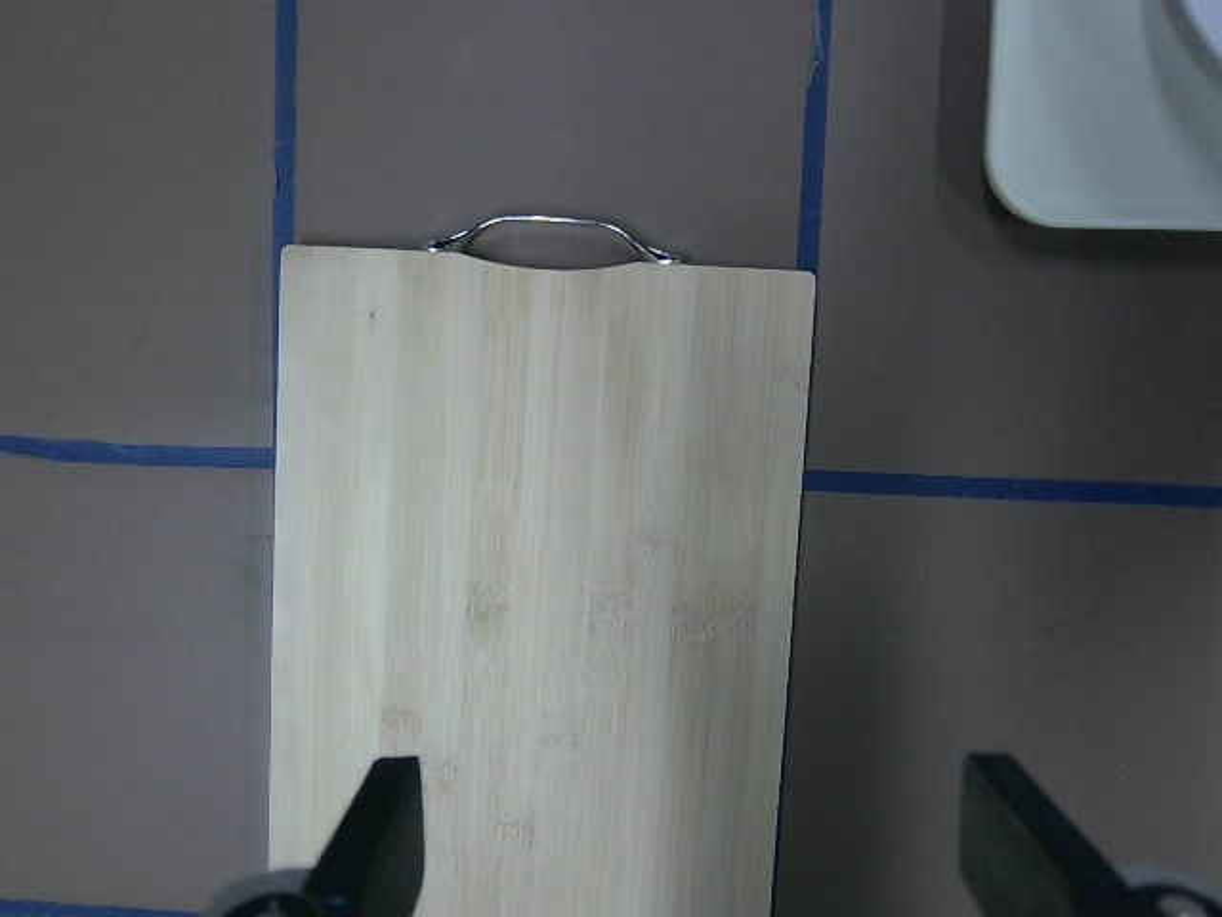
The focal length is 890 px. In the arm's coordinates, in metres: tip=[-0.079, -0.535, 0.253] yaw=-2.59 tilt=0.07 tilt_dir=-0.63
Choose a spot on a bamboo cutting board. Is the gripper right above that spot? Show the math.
Bamboo cutting board: pixel (541, 467)
Where the gripper would land: (662, 559)
Error right in the picture ~ -0.055 m
Error up in the picture ~ 0.043 m
Picture right, in the arm's axes = (cos(yaw), sin(yaw)) = (cos(-2.59), sin(-2.59)) = (-0.852, -0.524)
Picture up, in the arm's axes = (-sin(yaw), cos(yaw)) = (0.524, -0.852)
Move = error right * picture right + error up * picture up = -0.055 * (-0.852, -0.524) + 0.043 * (0.524, -0.852) = (0.069, -0.008) m
New position = tip + move = (-0.079, -0.535) + (0.069, -0.008) = (-0.010, -0.543) m
Distance to move = sqrt(0.069**2 + (-0.008)**2) = 0.069 m
Lined up (within 0.02 m)? 0.069 >= 0.02, so no
